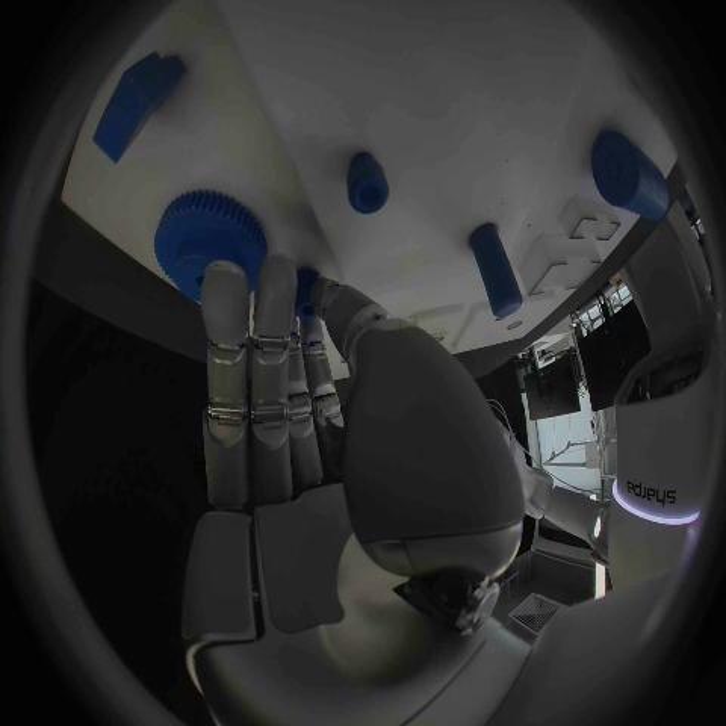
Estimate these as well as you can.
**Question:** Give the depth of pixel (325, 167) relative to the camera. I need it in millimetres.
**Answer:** About 58 mm

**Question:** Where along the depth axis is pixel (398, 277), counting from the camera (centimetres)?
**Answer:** About 12 cm

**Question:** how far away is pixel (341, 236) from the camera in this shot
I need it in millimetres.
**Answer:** About 87 mm

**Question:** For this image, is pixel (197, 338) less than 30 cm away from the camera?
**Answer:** Yes

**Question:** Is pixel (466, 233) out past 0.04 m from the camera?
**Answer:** Yes

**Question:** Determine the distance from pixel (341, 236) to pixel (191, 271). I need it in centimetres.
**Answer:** About 7 cm

